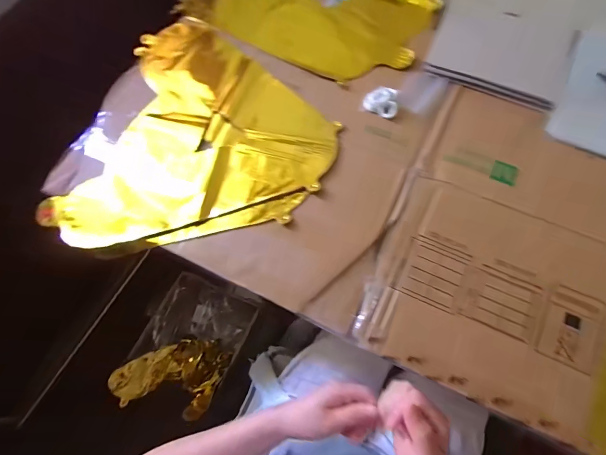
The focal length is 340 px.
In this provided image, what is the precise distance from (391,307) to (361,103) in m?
0.308

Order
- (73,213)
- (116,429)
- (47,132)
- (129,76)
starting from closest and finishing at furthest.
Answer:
(73,213)
(129,76)
(116,429)
(47,132)

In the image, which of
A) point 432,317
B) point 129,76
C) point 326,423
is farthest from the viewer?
point 129,76

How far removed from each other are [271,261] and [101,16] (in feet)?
2.840

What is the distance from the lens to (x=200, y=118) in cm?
57.4

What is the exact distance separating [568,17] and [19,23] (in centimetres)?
103.3

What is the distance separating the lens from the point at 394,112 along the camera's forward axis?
0.498 m

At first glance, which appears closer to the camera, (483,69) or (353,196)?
(353,196)

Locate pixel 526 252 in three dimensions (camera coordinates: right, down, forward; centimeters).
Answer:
(29.4, 3.4, 41.5)

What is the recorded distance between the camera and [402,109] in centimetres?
50.0

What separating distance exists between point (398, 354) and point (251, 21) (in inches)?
23.72

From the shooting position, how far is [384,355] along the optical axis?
39.0cm

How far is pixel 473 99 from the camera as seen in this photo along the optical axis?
19.57 inches

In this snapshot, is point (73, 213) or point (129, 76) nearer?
point (73, 213)

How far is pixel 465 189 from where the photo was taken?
0.444m

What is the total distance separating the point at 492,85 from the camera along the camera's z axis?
0.502 m

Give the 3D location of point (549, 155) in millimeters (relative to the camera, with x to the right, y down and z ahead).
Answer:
(344, -100, 444)

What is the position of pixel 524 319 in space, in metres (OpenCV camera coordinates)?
(0.269, 0.112, 0.379)

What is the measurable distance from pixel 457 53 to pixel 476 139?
0.741 feet

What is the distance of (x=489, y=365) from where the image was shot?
0.371 meters

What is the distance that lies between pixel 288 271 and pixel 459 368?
0.237 m

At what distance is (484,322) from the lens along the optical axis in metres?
0.382

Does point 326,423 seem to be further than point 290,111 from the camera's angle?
No
